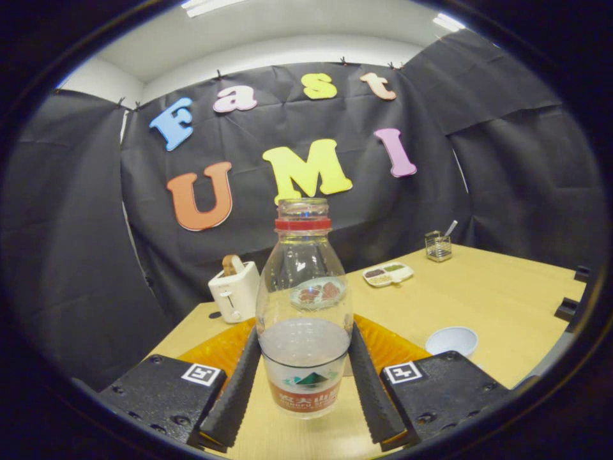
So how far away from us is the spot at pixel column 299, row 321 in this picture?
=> about 0.097 m
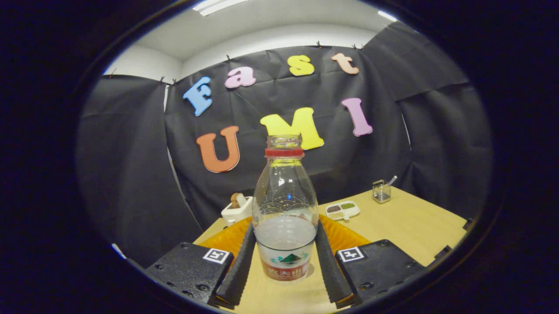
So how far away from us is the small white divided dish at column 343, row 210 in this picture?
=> about 0.621 m
